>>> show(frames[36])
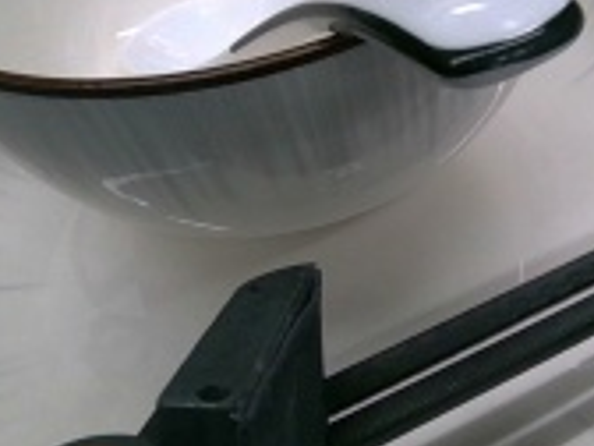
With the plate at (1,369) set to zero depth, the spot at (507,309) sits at -5.0 cm.
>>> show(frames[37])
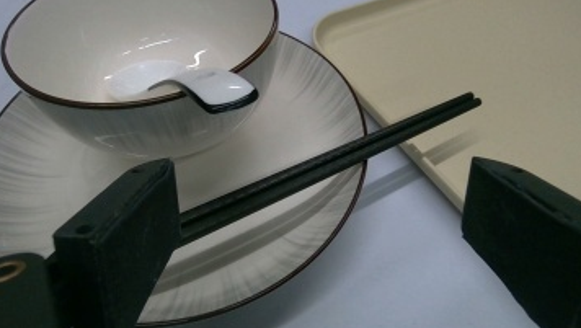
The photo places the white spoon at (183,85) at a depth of 11.2 cm.
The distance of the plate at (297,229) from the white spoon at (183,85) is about 8.4 cm.
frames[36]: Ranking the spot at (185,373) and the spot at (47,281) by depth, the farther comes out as the spot at (47,281).
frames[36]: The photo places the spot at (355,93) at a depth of 10.4 cm.
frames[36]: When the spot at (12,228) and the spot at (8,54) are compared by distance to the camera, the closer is the spot at (8,54).
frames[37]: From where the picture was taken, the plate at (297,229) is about 16.3 cm away.
